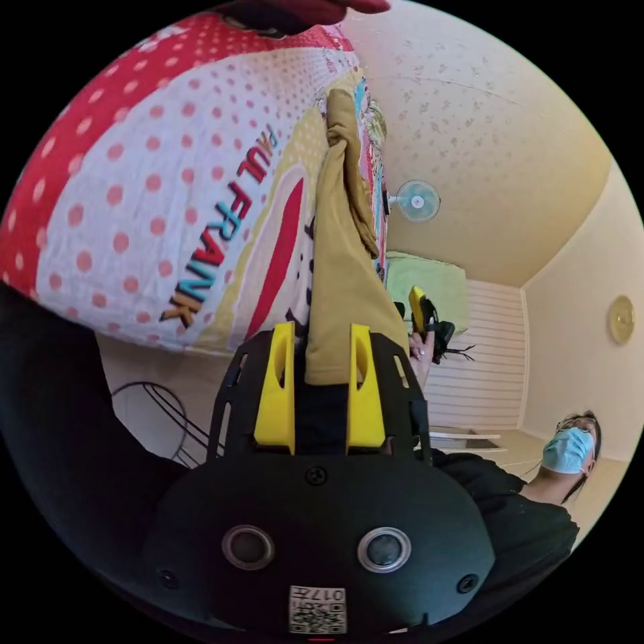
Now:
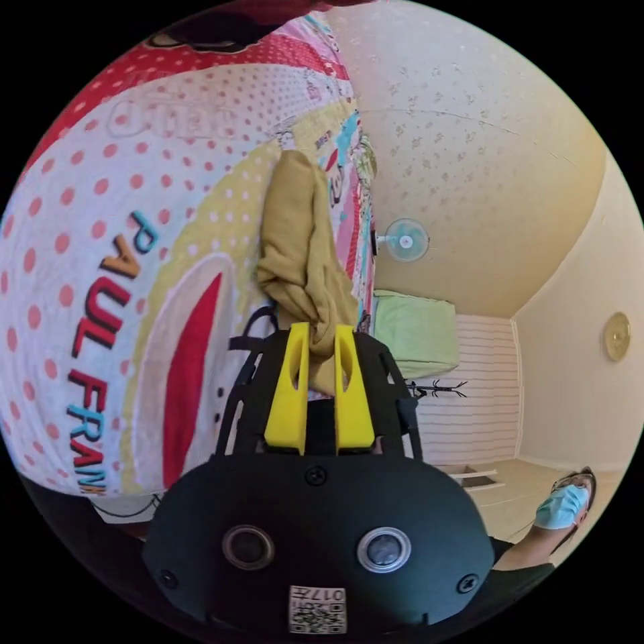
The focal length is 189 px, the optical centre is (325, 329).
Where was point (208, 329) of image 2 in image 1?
[293, 205]
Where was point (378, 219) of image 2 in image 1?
[390, 179]
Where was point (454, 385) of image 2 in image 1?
[462, 348]
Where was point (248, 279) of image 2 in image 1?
[311, 188]
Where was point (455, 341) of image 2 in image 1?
[465, 304]
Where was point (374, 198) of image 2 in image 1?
[385, 159]
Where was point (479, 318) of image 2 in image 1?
[489, 285]
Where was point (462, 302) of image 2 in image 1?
[472, 268]
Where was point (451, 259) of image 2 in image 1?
[461, 222]
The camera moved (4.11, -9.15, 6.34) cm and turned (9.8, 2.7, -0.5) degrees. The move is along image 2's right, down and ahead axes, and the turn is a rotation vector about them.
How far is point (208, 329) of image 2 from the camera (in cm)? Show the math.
Match in image 1: (293, 205)
Lens distortion: too large to triangulate
Depth by eye ≈ 11.4 cm
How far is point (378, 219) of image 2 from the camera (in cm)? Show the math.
Match in image 1: (390, 179)
Lens distortion: too large to triangulate
Depth by eye ≈ 144.8 cm
